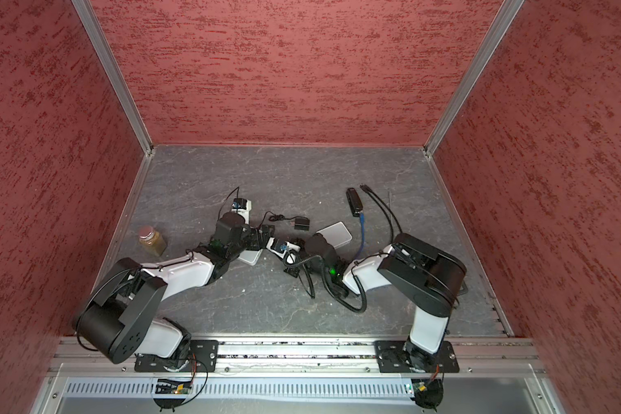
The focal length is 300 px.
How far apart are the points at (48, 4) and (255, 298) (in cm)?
93.1
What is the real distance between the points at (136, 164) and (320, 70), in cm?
80.9
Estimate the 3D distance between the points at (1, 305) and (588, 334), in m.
1.240
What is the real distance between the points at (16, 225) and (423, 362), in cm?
93.6
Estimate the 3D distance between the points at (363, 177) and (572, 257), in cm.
60.6
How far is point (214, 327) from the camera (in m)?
0.800
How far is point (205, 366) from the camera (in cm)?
73.3
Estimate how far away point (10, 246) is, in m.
0.627
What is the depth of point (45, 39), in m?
0.722
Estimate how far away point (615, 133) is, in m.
0.591
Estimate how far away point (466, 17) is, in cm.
87.9
